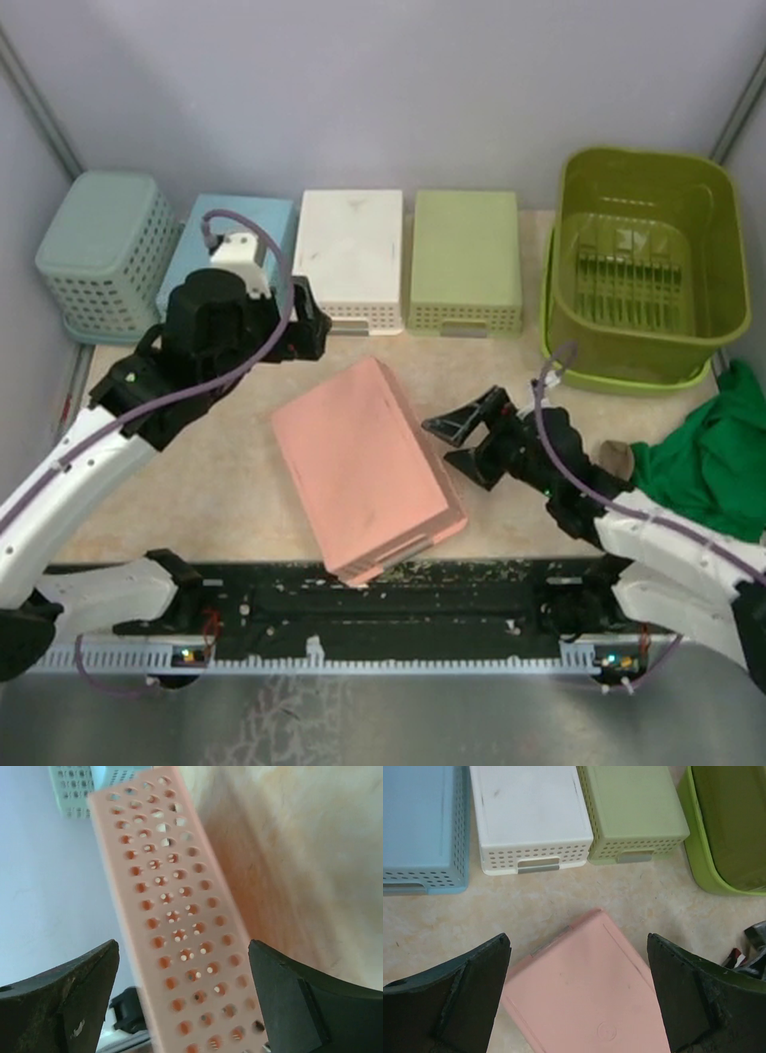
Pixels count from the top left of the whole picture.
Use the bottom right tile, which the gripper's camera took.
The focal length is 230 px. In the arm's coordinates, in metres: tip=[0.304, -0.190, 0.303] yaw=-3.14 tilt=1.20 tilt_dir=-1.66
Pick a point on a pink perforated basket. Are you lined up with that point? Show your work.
Pink perforated basket: at (586, 993)
Spot straight below the gripper: (551, 964)
Offset right in the image ≈ 0.048 m
Offset up in the image ≈ -0.037 m
Image right, in the arm's axes = (cos(yaw), sin(yaw)) = (cos(-3.14), sin(-3.14)) = (-1.000, -0.002)
Image up, in the arm's axes = (-sin(yaw), cos(yaw)) = (0.002, -1.000)
Move = offset right × image right + offset up × image up = 0.048 × (-1.000, -0.002) + (-0.037) × (0.002, -1.000) = (-0.048, 0.037) m
New position = tip + move = (0.304, -0.190) + (-0.048, 0.037) = (0.256, -0.153) m
Length of the move = √((-0.048)² + 0.037²) = 0.061 m
Lined up (within 0.02 m)? 0.061 ≥ 0.02, so no
